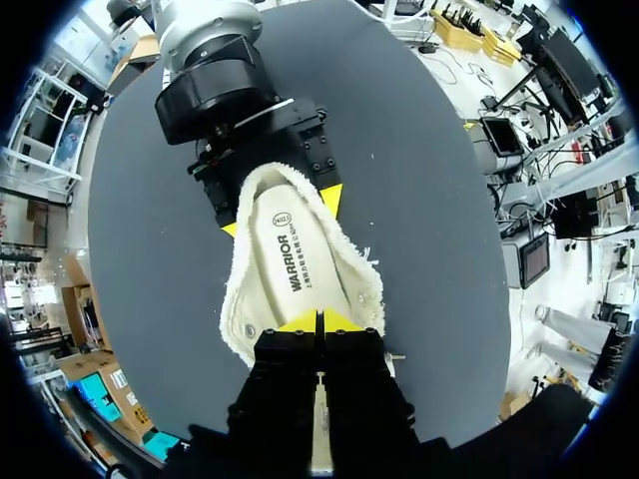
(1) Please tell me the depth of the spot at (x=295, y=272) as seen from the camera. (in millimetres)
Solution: The spot at (x=295, y=272) sits about 181 millimetres away.
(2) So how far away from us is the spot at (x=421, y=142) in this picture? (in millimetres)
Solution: I'd estimate 207 millimetres.
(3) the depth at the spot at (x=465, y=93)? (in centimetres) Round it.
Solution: Somewhere near 101 centimetres.
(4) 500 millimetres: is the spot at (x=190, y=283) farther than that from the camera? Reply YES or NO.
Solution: NO
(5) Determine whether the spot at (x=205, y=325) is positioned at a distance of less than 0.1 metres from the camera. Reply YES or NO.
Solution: NO
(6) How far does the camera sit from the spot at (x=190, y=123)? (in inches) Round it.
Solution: The spot at (x=190, y=123) sits about 3 inches away.
